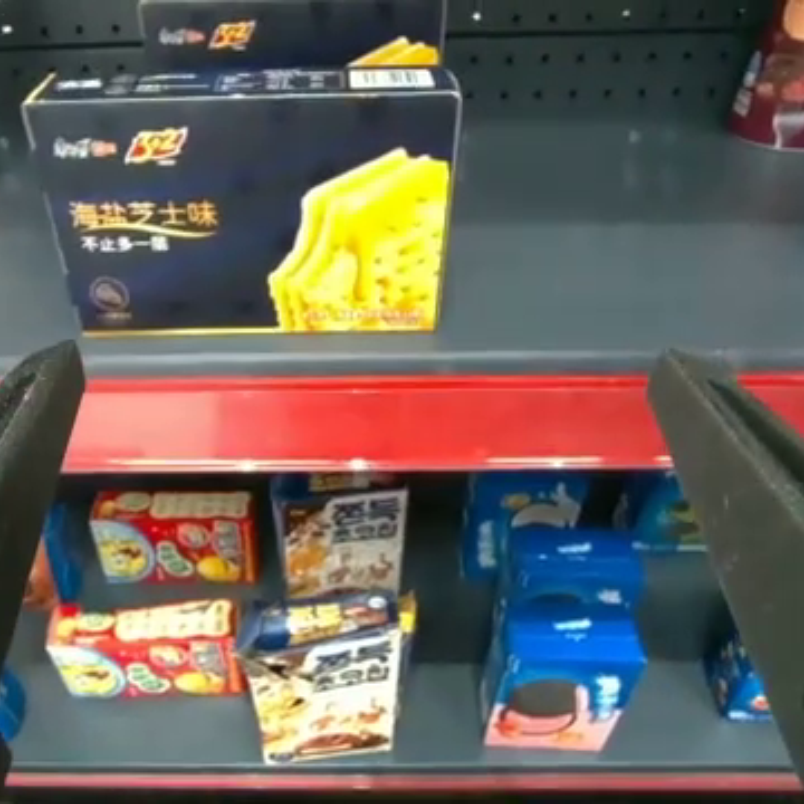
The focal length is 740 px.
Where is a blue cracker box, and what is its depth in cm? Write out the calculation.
Pixel: (251, 186)
Endpoints: (47, 206), (449, 197)
Size in the image = √((449 - 47)² + (206 - 197)²) = 402 px
Physical size ≈ 15.7 cm
Depth = focal length · physical size / size in the image = 740 · 15.7 / 402 = 28.9 cm
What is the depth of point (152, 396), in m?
0.31
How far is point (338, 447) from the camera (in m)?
0.32
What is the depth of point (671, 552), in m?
0.73
